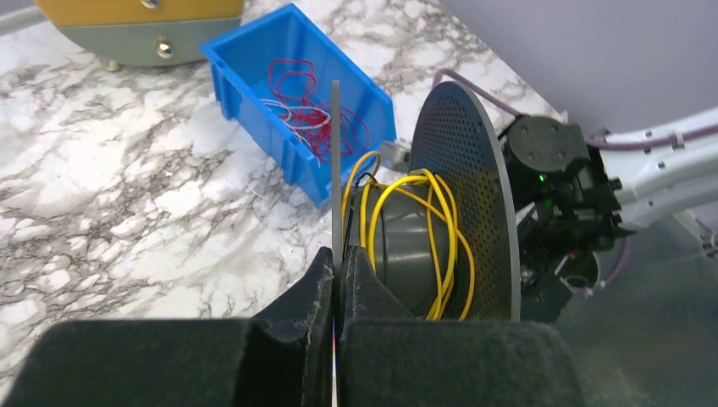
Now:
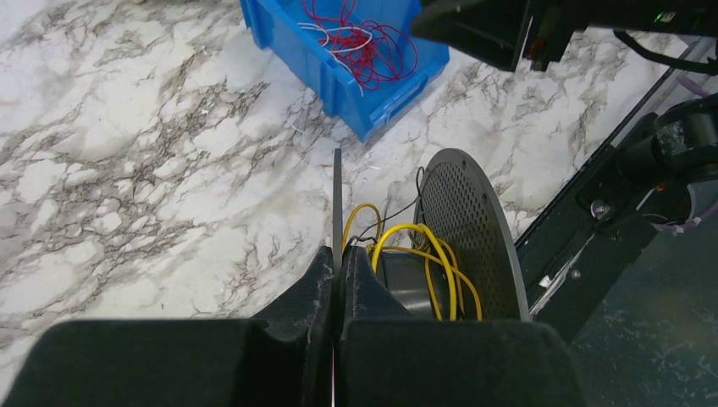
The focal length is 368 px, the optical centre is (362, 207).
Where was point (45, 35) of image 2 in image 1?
[11, 93]
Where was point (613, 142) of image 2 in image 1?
[534, 216]
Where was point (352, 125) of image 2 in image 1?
[309, 193]
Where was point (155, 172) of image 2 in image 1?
[112, 230]
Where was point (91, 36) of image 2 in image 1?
[60, 97]
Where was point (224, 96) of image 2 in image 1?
[189, 160]
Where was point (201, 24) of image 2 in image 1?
[172, 93]
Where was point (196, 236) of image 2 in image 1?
[150, 294]
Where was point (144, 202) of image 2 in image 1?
[97, 259]
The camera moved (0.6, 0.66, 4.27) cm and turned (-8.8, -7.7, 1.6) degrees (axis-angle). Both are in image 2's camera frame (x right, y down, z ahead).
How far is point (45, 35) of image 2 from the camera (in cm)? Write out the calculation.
In image 1: (11, 93)
Lens distortion: small
With the camera's turn undone = (11, 93) rotated by (8.8, 7.7, -1.6) degrees = (76, 53)
Disparity in x = 76 - 45 = 31 px
Pixels from centre = 76 - 362 = -286 px
Depth = (focal length * move right - pixels from centre * move ahead) / disparity = (368 * 0.6 - (-286) * 4.27) / 31 = (220.8 - (-1221.22)) / 31 = 1442.02 / 31 = 46.5 cm
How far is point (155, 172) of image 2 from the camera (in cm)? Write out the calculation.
In image 1: (112, 230)
Lens distortion: small
With the camera's turn undone = (112, 230) rotated by (8.8, 7.7, -1.6) degrees = (178, 179)
Disparity in x = 178 - 155 = 23 px
Pixels from centre = 178 - 362 = -184 px
Depth = (focal length * move right - pixels from centre * move ahead) / disparity = (368 * 0.6 - (-184) * 4.27) / 23 = (220.8 - (-785.68)) / 23 = 1006.48 / 23 = 43.8 cm
